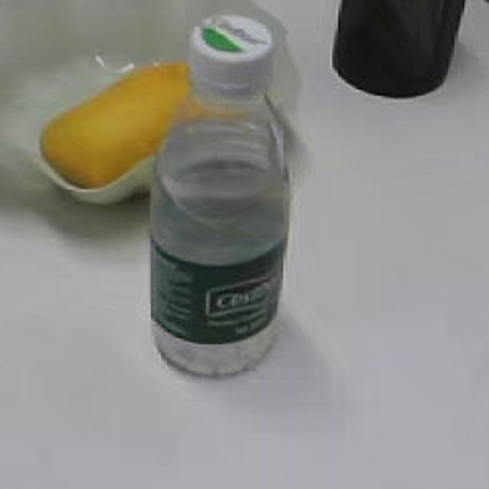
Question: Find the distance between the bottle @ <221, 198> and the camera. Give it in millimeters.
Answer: That's 396 millimeters.

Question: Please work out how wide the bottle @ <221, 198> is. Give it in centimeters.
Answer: It measures about 5.5 centimeters.

